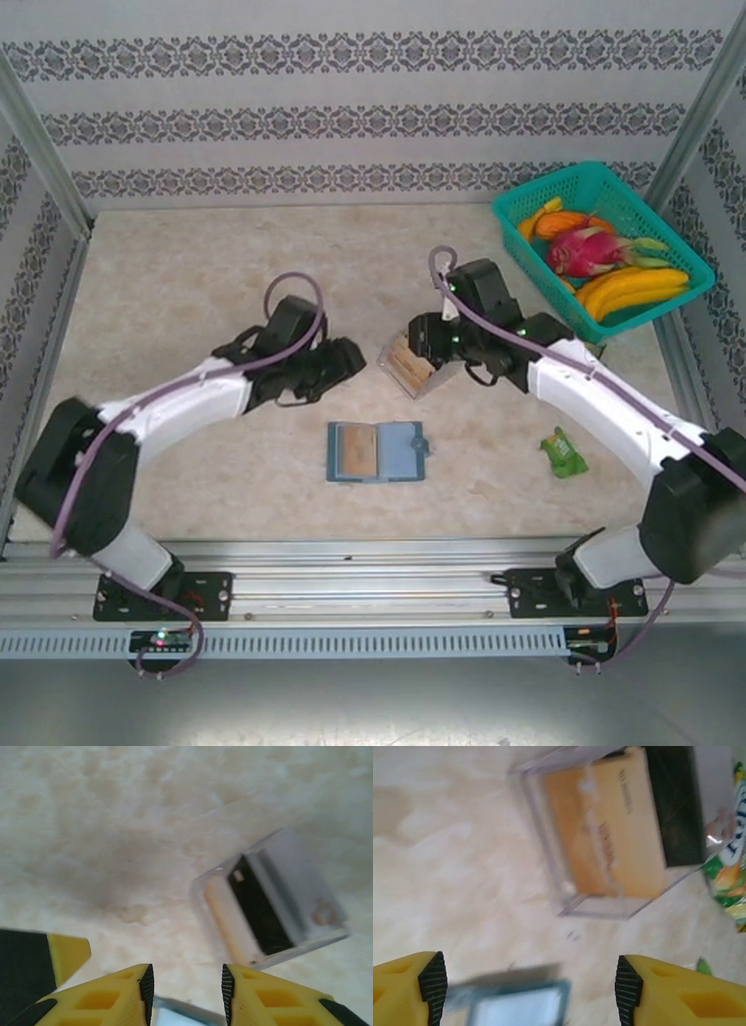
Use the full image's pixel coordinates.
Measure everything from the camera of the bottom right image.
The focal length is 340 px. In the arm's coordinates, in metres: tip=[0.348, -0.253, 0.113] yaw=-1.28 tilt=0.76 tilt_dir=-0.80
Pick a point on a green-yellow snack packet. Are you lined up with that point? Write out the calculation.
Green-yellow snack packet: at (737, 864)
Where the gripper would land if it went straight down: (404, 894)
Gap right in the image: about 0.321 m
Gap up in the image: about -0.015 m (measured parallel to the ground, though from here the point appears above the landing spot)
Image right, in the arm's axes = (cos(yaw), sin(yaw)) = (cos(-1.28), sin(-1.28)) = (0.287, -0.958)
Image up, in the arm's axes = (-sin(yaw), cos(yaw)) = (0.958, 0.287)
Move = gap right * image right + gap up * image up = 0.321 * (0.287, -0.958) + (-0.015) * (0.958, 0.287) = (0.078, -0.312) m
Goal = tip + move = (0.348, -0.253) + (0.078, -0.312) = (0.426, -0.565) m
Length of the move = sqrt(0.078^2 + (-0.312)^2) = 0.322 m
Lined up (within 0.02 m)? 0.322 >= 0.02, so no
